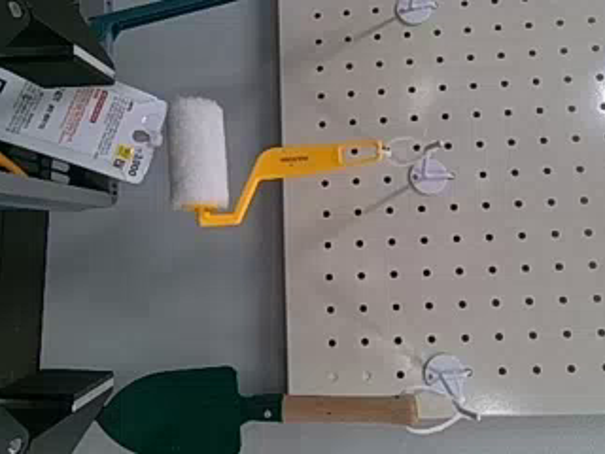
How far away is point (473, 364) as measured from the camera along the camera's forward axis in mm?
347

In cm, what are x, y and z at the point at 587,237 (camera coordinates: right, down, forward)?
(25.1, 0.9, 35.4)

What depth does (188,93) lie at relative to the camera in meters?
0.443

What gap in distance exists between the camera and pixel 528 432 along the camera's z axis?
36.7 cm

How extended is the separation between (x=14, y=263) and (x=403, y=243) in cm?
38.0

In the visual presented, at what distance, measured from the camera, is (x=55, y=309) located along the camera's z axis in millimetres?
424

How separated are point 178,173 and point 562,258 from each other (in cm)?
33.0

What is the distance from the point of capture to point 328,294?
36.7cm

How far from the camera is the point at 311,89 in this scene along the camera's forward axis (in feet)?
1.308

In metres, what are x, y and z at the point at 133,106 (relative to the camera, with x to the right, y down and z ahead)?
(-0.120, -0.085, 0.292)

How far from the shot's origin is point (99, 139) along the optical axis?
0.924ft

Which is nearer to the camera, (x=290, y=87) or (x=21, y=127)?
(x=21, y=127)

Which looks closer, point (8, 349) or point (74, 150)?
point (74, 150)

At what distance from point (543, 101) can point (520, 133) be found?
3.8 centimetres

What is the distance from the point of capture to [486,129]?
0.376m

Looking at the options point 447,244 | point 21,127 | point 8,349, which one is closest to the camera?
point 21,127

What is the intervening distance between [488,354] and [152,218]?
34.7 cm

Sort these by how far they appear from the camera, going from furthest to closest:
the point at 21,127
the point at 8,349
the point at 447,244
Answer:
the point at 8,349 > the point at 447,244 > the point at 21,127

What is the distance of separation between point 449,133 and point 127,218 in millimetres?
333

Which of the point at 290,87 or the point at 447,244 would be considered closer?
the point at 447,244

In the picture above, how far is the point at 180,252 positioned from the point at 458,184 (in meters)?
0.278

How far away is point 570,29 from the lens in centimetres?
38.3

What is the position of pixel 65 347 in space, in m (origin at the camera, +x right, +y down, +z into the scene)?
(-0.241, 0.123, 0.417)
